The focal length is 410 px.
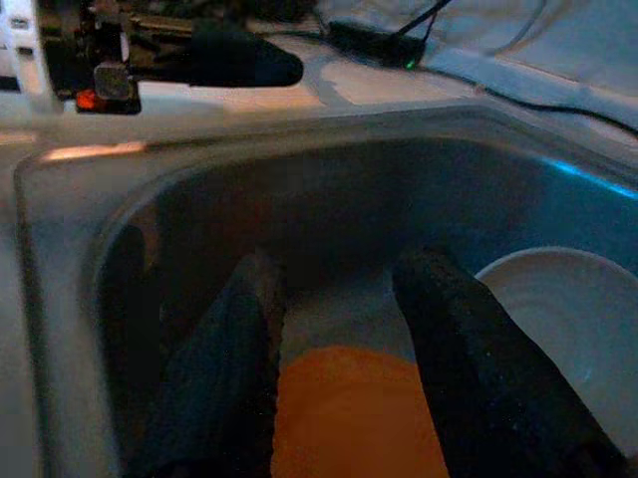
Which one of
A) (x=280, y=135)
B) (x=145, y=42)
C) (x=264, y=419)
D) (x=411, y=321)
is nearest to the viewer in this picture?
(x=264, y=419)

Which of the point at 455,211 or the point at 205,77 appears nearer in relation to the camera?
the point at 205,77

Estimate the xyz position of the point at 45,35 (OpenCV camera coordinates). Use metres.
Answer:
(-0.103, -0.077, 0.152)

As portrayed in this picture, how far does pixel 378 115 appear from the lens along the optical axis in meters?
0.34

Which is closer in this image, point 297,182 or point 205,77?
point 205,77

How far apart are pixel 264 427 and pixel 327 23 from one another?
66.2cm

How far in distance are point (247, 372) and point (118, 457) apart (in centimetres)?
6.6

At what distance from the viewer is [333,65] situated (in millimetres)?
470

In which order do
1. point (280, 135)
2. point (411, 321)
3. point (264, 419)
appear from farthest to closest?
1. point (280, 135)
2. point (411, 321)
3. point (264, 419)

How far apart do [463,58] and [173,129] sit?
0.37 m

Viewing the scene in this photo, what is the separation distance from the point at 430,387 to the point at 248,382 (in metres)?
0.04

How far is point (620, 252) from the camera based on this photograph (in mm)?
297

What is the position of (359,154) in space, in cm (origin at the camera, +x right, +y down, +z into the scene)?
(3.3, -6.2, 30.6)

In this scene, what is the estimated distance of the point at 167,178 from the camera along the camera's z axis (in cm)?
21.3

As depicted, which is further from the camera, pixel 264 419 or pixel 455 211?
pixel 455 211

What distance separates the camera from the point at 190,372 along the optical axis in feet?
0.21

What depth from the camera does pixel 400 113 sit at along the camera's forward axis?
1.142 ft

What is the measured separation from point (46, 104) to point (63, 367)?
114mm

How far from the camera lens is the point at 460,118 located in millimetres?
363

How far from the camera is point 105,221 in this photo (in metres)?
0.17

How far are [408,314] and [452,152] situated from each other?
279mm

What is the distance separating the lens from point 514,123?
36.6 centimetres

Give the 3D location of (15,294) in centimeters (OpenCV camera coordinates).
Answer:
(-9.8, 1.9, 13.0)
